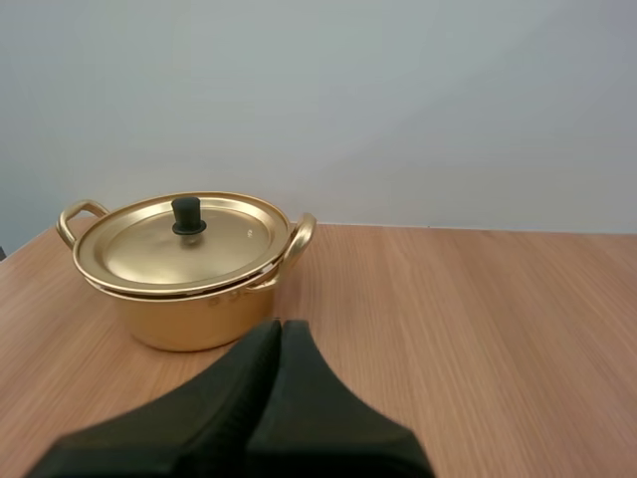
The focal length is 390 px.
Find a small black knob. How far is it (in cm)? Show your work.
Location: (186, 208)
Endpoints: (188, 196), (189, 234)
Apparent size = sqrt((189 - 188)^2 + (234 - 196)^2) = 38 px
Actual size ≈ 3.0 cm
Distance from the camera = focal length * actual size / apparent size = 390 * 3.0 / 38 = 30.8 cm
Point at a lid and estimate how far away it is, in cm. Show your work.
Location: (186, 243)
Endpoints: (73, 252), (289, 235)
Apparent size = sqrt((289 - 73)^2 + (252 - 235)^2) = 217 px
Actual size ≈ 16.1 cm
Distance from the camera = focal length * actual size / apparent size = 390 * 16.1 / 217 = 28.9 cm
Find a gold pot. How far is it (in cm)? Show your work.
Location: (191, 266)
Endpoints: (86, 278), (292, 265)
Apparent size = sqrt((292 - 86)^2 + (278 - 265)^2) = 206 px
Actual size ≈ 14.2 cm
Distance from the camera = focal length * actual size / apparent size = 390 * 14.2 / 206 = 26.9 cm
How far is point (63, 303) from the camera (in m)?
0.356
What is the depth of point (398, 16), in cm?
38.6
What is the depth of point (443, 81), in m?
0.416
